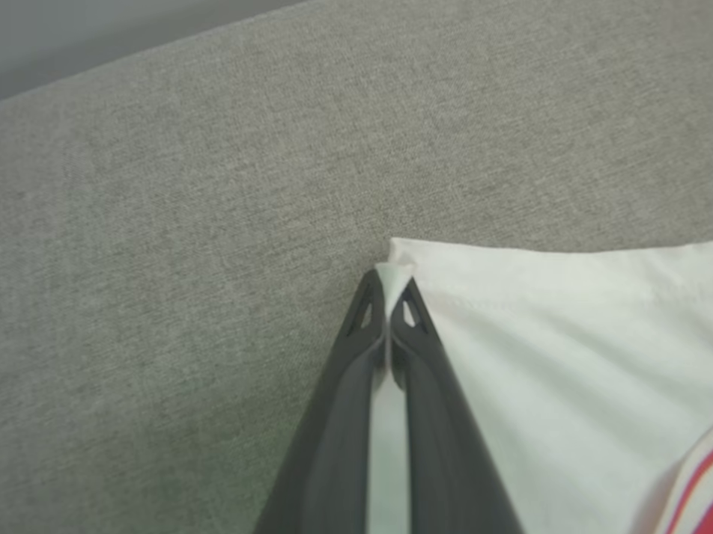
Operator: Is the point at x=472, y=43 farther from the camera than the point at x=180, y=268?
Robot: yes
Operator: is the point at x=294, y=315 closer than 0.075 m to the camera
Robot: no
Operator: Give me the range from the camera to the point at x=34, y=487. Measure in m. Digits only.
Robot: 0.103
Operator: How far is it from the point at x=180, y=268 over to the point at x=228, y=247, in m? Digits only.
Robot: 0.016
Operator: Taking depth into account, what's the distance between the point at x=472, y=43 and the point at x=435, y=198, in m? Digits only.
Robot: 0.069
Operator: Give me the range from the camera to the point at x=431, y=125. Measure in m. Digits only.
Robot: 0.126
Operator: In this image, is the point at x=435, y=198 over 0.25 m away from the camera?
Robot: no
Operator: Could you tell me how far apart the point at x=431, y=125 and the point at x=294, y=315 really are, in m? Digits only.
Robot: 0.080
